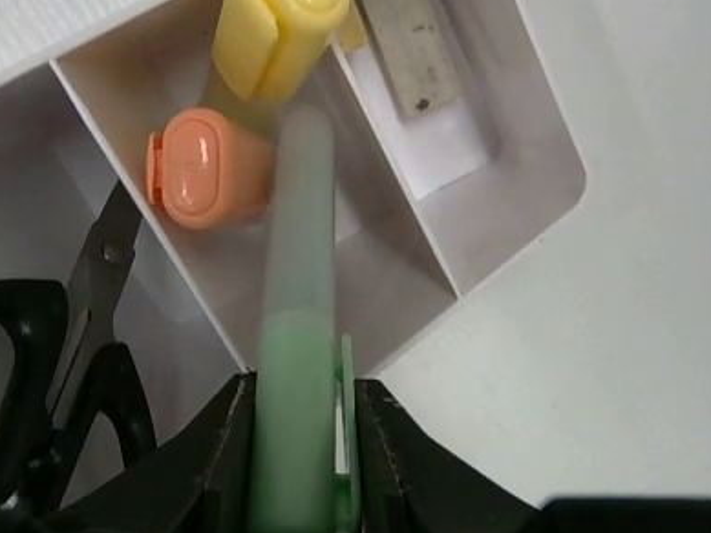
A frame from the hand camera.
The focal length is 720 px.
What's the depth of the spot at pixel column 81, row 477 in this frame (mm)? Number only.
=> 151
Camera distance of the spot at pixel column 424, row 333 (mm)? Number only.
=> 176
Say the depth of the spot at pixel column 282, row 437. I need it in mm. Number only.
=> 118
